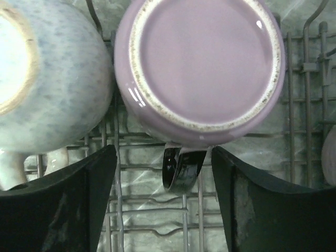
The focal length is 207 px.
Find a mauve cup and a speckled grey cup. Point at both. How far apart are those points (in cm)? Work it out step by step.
Mauve cup: pixel (202, 68), depth ≈ 9.0 cm
Speckled grey cup: pixel (47, 79), depth ≈ 9.3 cm
Offset in the image plane ≈ 7.0 cm
Depth offset = 9.3 - 9.0 = 0.3 cm
Straight-line distance = √(offset in the image plane² + depth offset²) = √(7.0² + 0.3²) = 7.0 cm
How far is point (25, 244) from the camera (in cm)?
5.9
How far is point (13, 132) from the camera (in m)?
0.10
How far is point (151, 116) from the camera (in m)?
0.09
